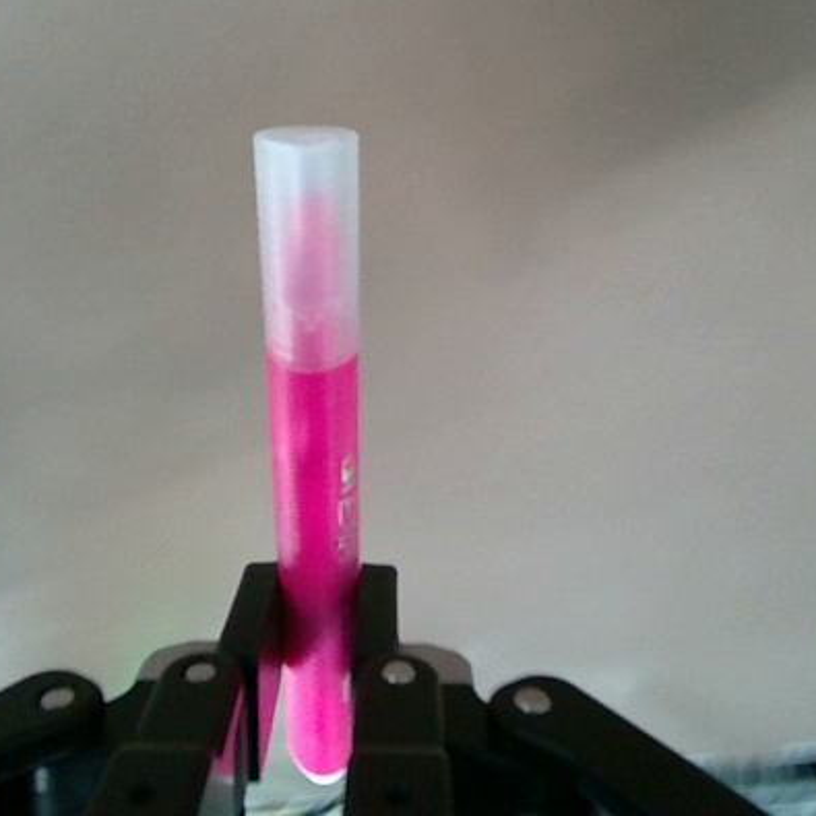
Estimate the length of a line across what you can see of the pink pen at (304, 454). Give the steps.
Physical size: about 1.4 cm
Opposite edges: (273, 455), (356, 453)
Apparent size = sqrt((356 - 273)^2 + (455 - 453)^2) = 83 px
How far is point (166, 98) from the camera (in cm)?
24.5
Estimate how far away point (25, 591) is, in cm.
53.0
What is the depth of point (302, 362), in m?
0.12
